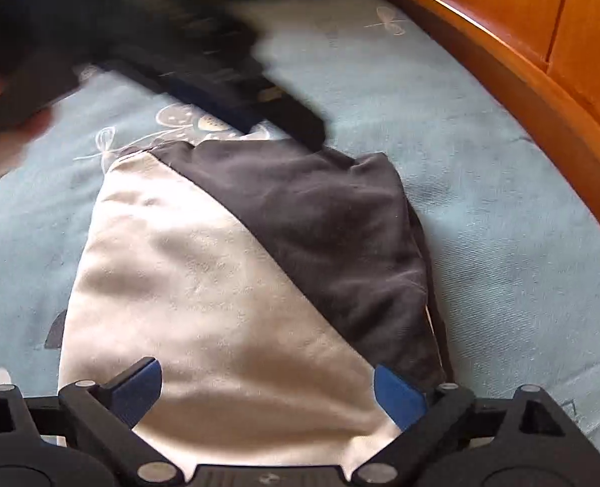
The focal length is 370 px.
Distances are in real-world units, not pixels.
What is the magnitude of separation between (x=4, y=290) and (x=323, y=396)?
0.969 feet

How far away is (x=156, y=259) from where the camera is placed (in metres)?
0.21

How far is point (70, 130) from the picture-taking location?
0.40m

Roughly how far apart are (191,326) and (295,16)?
0.55 metres

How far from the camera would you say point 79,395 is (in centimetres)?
7.7

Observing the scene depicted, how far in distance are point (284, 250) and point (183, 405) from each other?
0.324 feet

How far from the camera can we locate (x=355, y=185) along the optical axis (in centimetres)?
23.6

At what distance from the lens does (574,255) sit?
0.780 feet

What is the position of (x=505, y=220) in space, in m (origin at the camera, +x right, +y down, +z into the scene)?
(0.160, -0.021, 0.261)

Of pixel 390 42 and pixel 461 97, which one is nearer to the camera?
pixel 461 97

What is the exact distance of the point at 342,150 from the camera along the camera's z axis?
0.32 meters

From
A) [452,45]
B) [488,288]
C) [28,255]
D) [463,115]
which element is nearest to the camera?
[488,288]

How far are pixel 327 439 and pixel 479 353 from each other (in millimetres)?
107

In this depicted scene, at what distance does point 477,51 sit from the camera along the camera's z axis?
0.38m

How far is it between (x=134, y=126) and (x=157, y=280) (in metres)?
0.26

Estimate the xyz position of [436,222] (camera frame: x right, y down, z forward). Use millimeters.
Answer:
(100, -16, 263)

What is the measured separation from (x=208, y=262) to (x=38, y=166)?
0.33 m

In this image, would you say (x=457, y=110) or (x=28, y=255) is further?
(x=457, y=110)

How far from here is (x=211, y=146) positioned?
11.10 inches

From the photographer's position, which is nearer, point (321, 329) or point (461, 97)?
point (321, 329)

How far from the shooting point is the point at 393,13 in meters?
0.53

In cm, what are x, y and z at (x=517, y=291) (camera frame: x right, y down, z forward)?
(14.9, 2.9, 22.3)

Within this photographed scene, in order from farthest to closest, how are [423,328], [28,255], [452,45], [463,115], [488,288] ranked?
[452,45]
[463,115]
[28,255]
[488,288]
[423,328]
